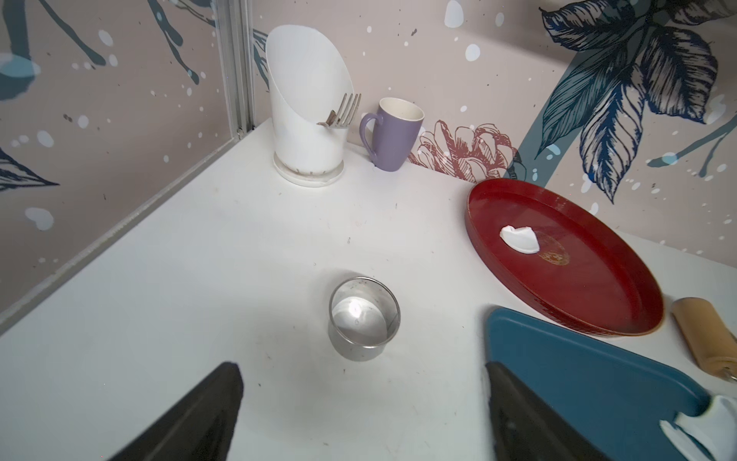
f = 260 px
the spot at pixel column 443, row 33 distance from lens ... 41.7cm
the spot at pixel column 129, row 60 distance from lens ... 30.7cm
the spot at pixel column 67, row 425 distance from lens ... 17.9cm
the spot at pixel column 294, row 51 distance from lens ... 35.1cm
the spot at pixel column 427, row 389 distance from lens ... 24.5cm
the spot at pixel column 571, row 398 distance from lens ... 26.2cm
